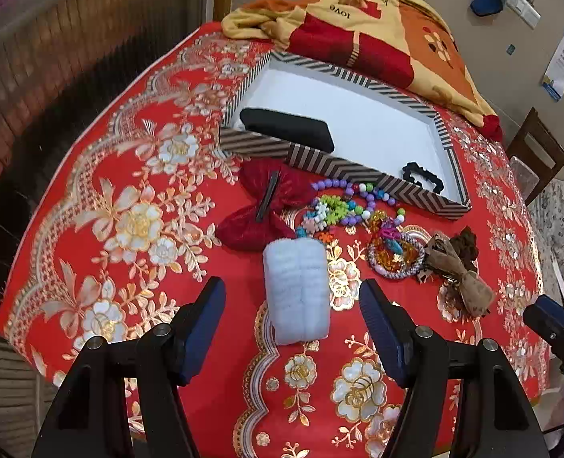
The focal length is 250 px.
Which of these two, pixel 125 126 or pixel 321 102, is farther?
pixel 321 102

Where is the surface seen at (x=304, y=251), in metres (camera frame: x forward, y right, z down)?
(0.189, 0.017, 0.017)

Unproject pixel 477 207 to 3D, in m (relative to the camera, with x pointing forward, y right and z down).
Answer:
(0.316, 0.325, -0.034)

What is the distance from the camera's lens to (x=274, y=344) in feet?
0.625

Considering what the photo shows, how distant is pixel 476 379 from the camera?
5.1 cm

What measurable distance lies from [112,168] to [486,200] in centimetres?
57.9

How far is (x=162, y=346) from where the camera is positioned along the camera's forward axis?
6.8 cm

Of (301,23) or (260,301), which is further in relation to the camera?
(301,23)

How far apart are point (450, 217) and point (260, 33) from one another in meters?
0.519

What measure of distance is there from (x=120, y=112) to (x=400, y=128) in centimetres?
44.4

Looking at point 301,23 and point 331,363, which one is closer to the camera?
point 331,363

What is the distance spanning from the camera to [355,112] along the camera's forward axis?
345mm

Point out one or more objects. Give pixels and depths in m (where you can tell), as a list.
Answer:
- folded patterned blanket [374, 29]: 0.406 m
- pale blue fluffy band [296, 288]
- beige bow [459, 274]: 0.220 m
- striped tray [334, 164]: 0.250 m
- red bow clip [261, 211]: 0.224 m
- black pouch [287, 130]: 0.256 m

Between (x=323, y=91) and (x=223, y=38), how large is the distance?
0.920 ft

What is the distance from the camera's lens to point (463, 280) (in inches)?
8.44

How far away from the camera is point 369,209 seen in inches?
10.05

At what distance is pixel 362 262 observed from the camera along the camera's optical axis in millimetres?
237

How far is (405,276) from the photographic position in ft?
0.740
